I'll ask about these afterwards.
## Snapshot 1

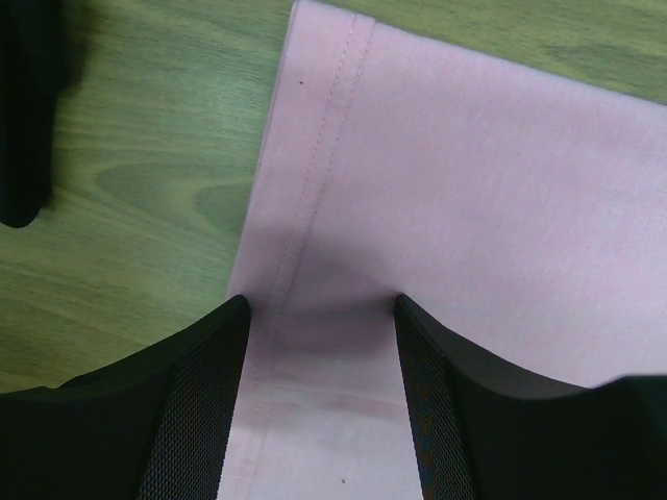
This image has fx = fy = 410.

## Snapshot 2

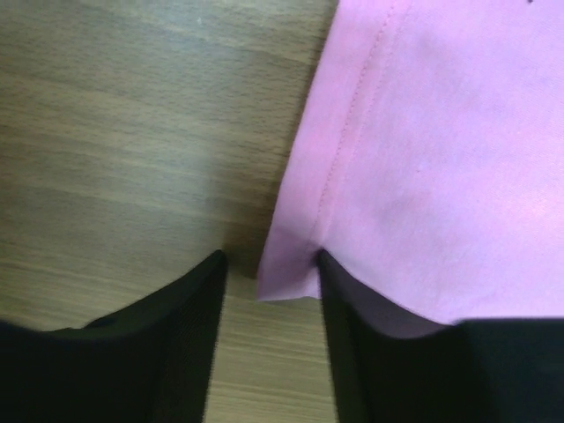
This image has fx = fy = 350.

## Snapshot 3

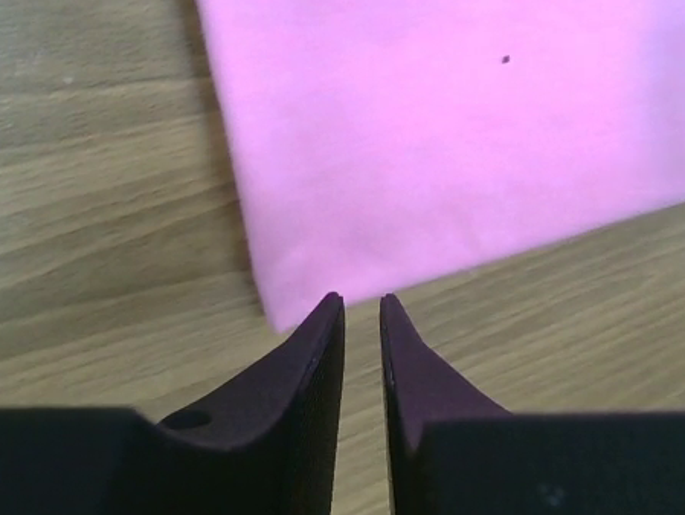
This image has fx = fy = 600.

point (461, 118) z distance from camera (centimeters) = 18.7
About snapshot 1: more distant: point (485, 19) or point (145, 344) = point (145, 344)
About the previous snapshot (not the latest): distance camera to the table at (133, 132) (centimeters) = 13.2
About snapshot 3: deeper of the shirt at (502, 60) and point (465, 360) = point (465, 360)
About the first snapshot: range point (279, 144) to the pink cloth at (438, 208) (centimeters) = 5.9
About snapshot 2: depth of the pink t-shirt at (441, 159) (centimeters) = 13.5
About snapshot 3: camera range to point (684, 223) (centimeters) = 25.4
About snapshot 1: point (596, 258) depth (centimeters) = 14.7
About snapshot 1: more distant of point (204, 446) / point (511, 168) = point (511, 168)
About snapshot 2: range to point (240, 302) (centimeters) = 16.4
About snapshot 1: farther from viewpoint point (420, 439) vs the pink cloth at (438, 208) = pink cloth at (438, 208)
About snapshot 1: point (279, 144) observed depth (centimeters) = 13.8
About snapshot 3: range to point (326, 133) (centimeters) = 17.3
